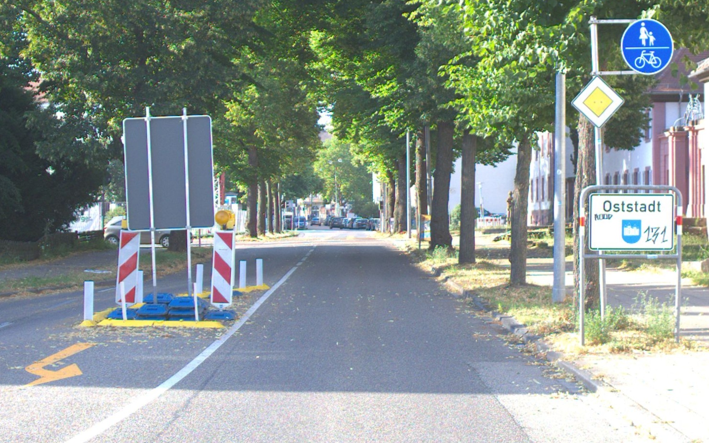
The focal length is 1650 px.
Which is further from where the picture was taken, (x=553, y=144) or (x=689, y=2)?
(x=553, y=144)

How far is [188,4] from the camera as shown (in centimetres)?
4130

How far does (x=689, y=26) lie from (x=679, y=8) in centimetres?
24

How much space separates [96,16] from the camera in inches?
1672

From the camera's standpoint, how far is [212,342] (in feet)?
63.8

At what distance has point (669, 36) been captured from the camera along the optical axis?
17.7 meters

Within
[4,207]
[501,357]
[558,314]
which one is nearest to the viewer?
[501,357]

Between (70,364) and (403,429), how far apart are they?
562 cm

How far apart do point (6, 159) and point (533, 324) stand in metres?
34.6

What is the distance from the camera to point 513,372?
16.3 metres

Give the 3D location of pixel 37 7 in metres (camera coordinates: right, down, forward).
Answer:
(-7.46, -5.00, 38.90)

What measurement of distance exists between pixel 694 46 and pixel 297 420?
11410 millimetres

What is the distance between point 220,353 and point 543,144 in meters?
13.1

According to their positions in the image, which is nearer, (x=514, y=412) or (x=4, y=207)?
(x=514, y=412)

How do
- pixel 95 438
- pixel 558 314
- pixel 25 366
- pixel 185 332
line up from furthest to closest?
pixel 558 314 → pixel 185 332 → pixel 25 366 → pixel 95 438

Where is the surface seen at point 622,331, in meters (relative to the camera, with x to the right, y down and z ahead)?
(3.08, 1.25, 18.96)

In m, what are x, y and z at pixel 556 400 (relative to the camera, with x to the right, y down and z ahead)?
(1.69, 1.49, 13.77)

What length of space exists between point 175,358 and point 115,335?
2715 mm

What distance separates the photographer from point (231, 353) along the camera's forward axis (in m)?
18.0

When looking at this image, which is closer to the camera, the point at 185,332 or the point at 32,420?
the point at 32,420

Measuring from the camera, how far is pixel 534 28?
2003 cm

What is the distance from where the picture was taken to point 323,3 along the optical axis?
52142mm

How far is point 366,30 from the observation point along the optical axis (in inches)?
2284
